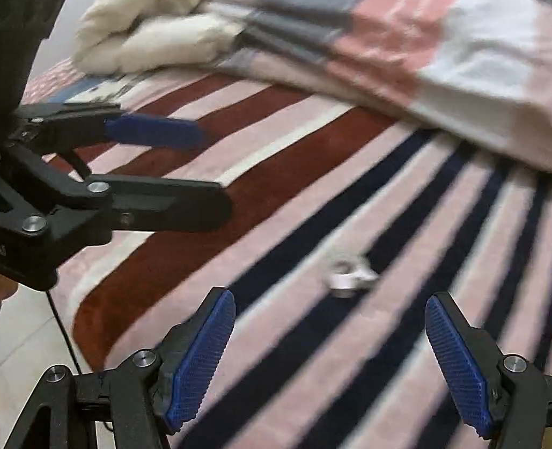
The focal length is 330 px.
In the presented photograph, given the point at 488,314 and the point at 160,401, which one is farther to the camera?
the point at 488,314

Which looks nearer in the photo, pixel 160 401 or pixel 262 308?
pixel 160 401

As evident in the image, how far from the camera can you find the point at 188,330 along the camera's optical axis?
9.4 centimetres

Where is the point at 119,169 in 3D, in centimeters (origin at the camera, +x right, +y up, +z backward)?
(-22.4, 7.3, -42.8)

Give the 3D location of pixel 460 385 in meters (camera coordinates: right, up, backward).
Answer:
(0.051, -0.047, -0.076)

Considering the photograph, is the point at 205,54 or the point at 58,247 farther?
the point at 205,54

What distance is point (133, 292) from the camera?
11.97 inches

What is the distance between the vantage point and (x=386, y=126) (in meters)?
0.48

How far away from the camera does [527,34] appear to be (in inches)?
13.50

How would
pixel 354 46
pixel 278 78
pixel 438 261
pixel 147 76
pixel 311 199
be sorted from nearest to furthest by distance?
pixel 438 261 → pixel 311 199 → pixel 354 46 → pixel 278 78 → pixel 147 76

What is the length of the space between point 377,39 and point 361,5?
0.08 meters

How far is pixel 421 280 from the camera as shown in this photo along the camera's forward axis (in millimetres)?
304

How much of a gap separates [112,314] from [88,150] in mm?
306

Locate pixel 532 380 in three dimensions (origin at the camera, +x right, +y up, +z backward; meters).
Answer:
(0.063, -0.042, -0.058)

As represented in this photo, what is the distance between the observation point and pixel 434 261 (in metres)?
0.32

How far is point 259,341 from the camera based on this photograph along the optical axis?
0.898 feet

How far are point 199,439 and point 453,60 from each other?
1.864ft

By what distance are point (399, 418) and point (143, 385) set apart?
0.23m

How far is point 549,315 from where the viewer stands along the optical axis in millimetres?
254

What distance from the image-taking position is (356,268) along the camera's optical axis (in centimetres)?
30.4

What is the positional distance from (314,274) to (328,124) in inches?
10.51

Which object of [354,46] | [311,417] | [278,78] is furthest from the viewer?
[278,78]

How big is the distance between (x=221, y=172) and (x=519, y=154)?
42.4 cm
